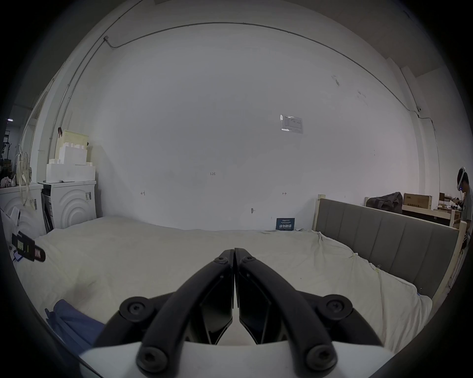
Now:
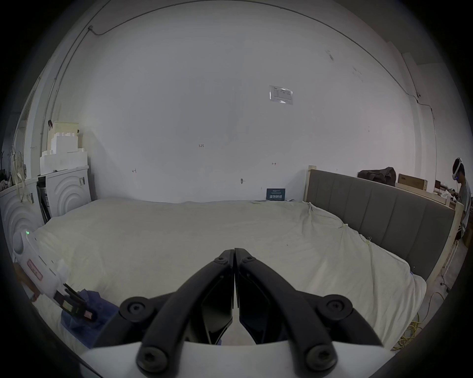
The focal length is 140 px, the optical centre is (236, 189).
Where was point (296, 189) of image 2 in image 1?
[306, 218]
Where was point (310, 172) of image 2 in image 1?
[319, 201]
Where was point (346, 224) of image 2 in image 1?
[356, 253]
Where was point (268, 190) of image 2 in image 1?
[278, 219]
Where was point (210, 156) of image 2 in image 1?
[221, 184]
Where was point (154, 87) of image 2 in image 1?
[166, 110]
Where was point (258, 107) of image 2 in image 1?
[269, 136]
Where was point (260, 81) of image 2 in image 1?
[271, 110]
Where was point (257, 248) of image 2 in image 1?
hidden
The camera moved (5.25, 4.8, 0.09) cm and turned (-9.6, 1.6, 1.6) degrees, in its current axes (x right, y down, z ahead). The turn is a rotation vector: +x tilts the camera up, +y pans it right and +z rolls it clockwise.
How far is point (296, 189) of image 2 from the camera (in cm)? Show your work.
Same point in image 1: (306, 218)
Lens distortion: too large to triangulate
Depth: about 122.2 cm
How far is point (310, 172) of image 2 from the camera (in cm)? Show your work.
Same point in image 1: (319, 201)
Lens distortion: too large to triangulate
Depth: about 109.7 cm
